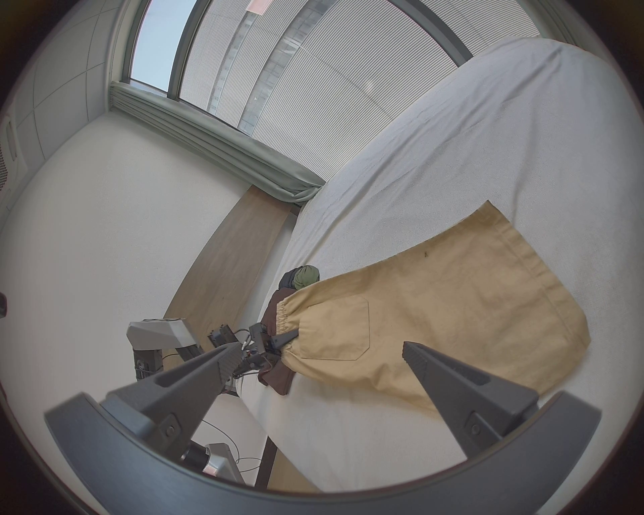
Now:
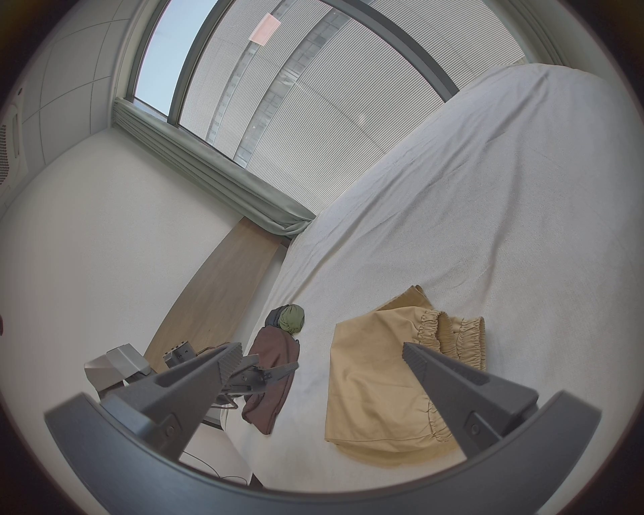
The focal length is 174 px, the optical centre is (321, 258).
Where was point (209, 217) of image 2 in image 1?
[216, 187]
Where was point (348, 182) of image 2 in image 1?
[359, 146]
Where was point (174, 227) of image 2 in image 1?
[182, 200]
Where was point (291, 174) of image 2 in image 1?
[299, 139]
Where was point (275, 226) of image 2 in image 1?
[284, 193]
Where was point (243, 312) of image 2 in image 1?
[255, 279]
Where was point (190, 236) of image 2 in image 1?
[198, 207]
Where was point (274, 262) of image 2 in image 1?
[284, 229]
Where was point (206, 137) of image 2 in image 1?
[208, 108]
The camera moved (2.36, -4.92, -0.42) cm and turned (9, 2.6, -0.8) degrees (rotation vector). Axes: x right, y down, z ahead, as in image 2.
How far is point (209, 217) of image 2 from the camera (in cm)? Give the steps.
In image 1: (216, 187)
Lens distortion: too large to triangulate
Estimated depth ≈ 123.3 cm
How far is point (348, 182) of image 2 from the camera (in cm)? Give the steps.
In image 1: (359, 146)
Lens distortion: too large to triangulate
Estimated depth ≈ 123.6 cm
